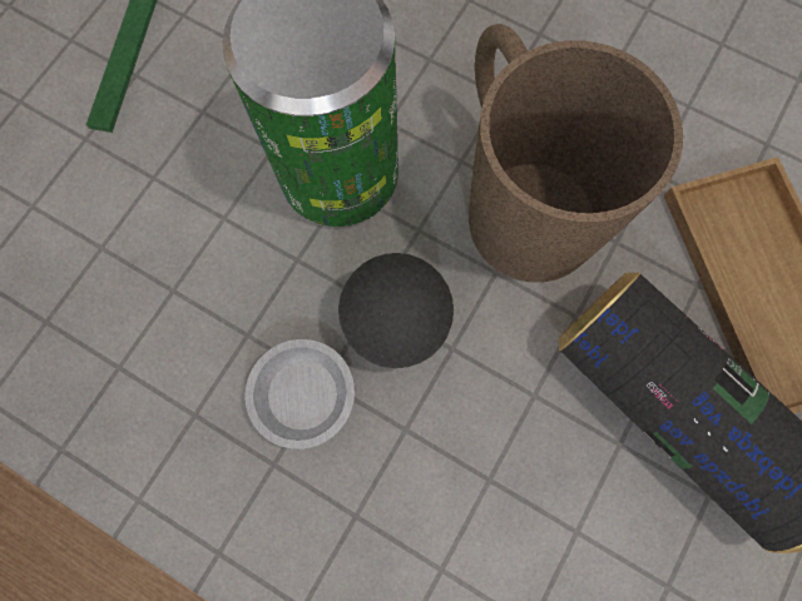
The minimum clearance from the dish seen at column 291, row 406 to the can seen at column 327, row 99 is 2.5 inches.
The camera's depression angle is 75 deg.
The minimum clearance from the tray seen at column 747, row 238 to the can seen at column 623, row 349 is 0.2 inches.
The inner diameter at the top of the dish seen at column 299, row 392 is 1.8 inches.
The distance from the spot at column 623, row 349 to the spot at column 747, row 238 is 4.8 inches.
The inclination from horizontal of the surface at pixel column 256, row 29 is 0 deg.
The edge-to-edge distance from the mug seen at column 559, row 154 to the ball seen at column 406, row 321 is 1.2 inches.
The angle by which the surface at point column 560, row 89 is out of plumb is 2 deg.
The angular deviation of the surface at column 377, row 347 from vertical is 34 deg.
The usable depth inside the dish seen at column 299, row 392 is 0.3 inches.
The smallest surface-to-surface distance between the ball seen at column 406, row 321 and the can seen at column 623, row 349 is 2.1 inches.
